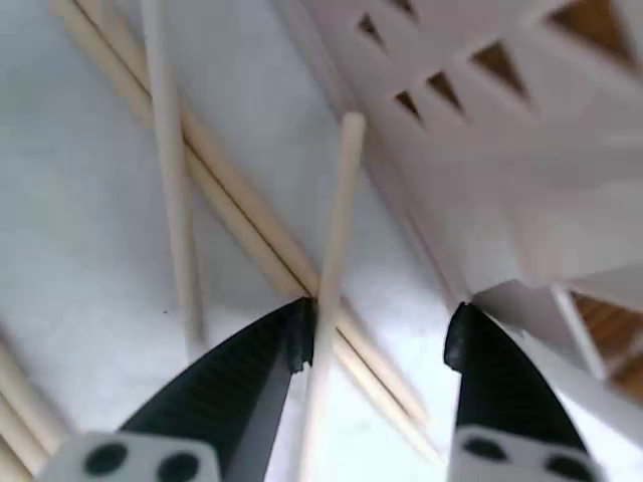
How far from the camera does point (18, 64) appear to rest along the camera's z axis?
10.4 cm

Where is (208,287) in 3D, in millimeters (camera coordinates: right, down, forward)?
(-32, 12, 119)

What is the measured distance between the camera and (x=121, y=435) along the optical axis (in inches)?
3.01

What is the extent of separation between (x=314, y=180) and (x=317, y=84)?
0.024m

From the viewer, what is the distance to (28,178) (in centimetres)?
10.8

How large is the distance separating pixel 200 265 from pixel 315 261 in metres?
0.030

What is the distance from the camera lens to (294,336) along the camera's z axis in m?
0.111

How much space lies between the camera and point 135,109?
11.0cm

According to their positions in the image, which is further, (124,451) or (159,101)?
(159,101)

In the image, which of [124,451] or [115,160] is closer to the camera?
[124,451]

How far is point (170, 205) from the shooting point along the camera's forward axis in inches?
4.48

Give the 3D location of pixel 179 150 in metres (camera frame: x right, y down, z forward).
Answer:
(-0.037, -0.022, 0.112)

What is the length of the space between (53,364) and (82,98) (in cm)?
6.6

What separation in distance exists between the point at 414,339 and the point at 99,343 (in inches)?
3.34

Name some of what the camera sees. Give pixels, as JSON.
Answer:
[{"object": "basket", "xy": [482, 151]}]

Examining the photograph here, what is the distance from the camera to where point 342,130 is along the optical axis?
11.8 cm

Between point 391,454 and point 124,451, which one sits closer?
point 124,451

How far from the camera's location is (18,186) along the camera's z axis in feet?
0.353
